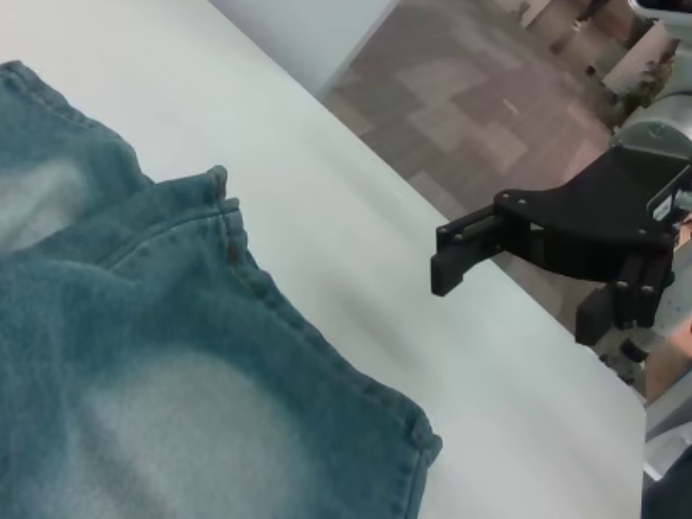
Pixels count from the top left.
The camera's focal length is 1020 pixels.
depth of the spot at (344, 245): 681 millimetres
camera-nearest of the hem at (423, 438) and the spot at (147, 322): the spot at (147, 322)
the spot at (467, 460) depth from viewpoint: 567 millimetres
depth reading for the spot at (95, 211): 475 millimetres
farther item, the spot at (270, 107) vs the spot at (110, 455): the spot at (270, 107)
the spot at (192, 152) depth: 633 millimetres
